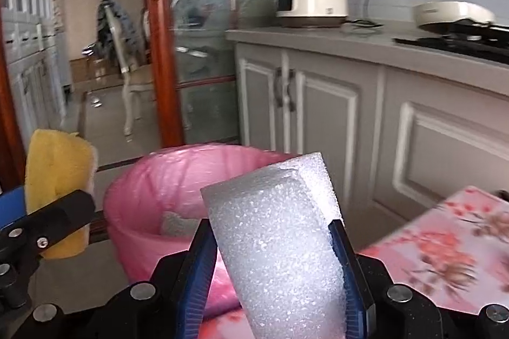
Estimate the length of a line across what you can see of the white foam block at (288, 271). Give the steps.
Physical size: about 3.4 cm
Edge pixels: (234, 290), (334, 255)
Size in pixels = sqrt((334 - 234)^2 + (290 - 255)^2) = 106 px
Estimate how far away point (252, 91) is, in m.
1.230
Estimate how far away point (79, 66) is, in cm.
466.0
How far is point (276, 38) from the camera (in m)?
0.959
